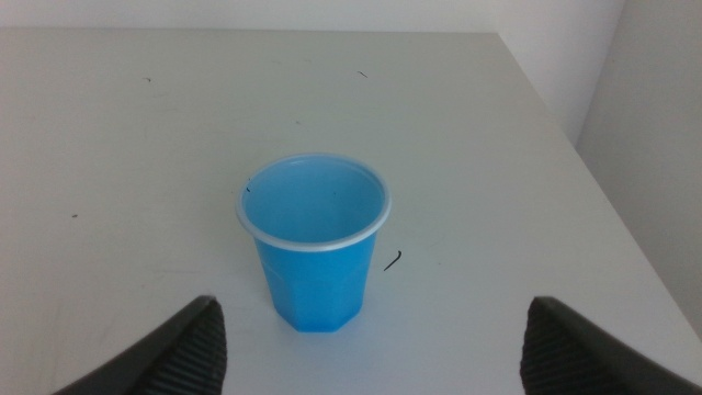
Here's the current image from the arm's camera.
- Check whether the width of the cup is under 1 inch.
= No
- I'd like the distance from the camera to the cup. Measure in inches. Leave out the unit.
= 10.9
